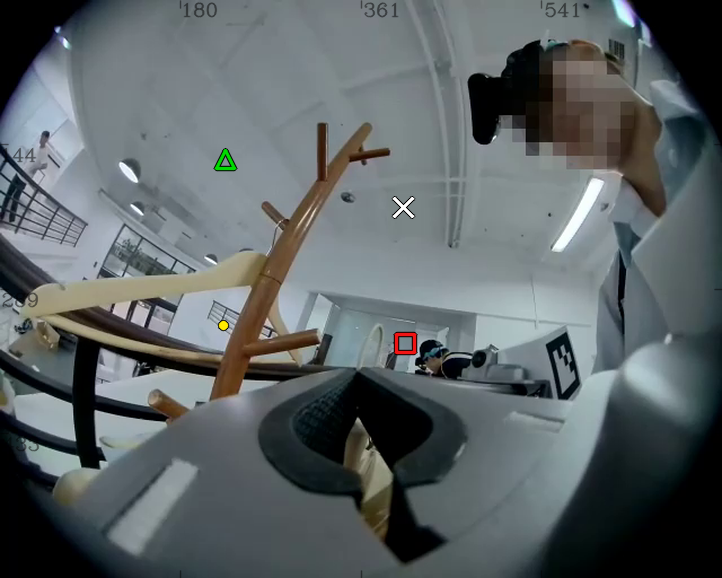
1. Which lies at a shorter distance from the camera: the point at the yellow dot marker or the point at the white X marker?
point at the white X marker
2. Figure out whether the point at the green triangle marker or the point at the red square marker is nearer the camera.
point at the green triangle marker
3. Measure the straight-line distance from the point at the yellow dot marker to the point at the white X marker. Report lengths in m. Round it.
6.3
